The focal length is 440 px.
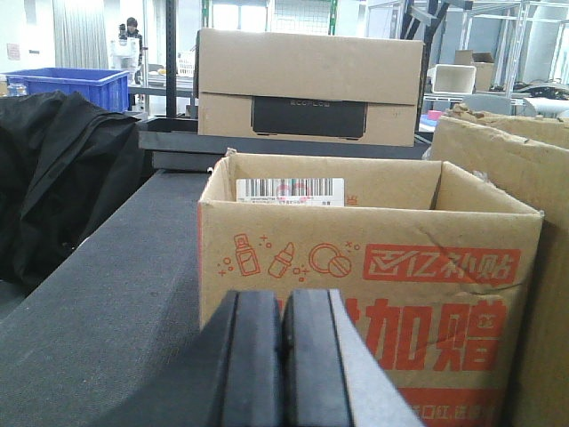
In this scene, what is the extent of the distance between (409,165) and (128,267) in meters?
0.330

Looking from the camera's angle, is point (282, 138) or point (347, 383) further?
point (282, 138)

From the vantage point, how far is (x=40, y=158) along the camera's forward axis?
1070mm

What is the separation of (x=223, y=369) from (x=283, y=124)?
87.1cm

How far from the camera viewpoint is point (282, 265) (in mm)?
252

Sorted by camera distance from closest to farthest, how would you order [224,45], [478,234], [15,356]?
[478,234], [15,356], [224,45]

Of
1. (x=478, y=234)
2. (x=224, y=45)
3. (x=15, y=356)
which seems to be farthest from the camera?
(x=224, y=45)

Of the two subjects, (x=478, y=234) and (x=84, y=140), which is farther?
(x=84, y=140)

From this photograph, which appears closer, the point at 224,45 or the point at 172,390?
the point at 172,390

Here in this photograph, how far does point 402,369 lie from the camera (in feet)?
0.867

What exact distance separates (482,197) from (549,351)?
0.108 metres

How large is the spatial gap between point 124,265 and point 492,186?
395mm

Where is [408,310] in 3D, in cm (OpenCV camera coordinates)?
(7.7, 6.7, 25.4)

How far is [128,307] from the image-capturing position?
42.6 centimetres

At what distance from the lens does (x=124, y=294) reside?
0.451 metres

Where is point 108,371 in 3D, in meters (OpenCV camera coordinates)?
(-0.126, 0.135, 0.336)

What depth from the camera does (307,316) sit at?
9.0 centimetres

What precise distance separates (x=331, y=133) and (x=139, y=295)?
23.59 inches

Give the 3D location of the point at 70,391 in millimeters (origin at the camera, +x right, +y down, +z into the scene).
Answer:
(-144, 140, 313)

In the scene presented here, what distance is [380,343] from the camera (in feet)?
0.855

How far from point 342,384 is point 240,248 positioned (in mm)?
181

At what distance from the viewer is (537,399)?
24.5 cm

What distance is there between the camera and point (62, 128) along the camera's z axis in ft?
3.426
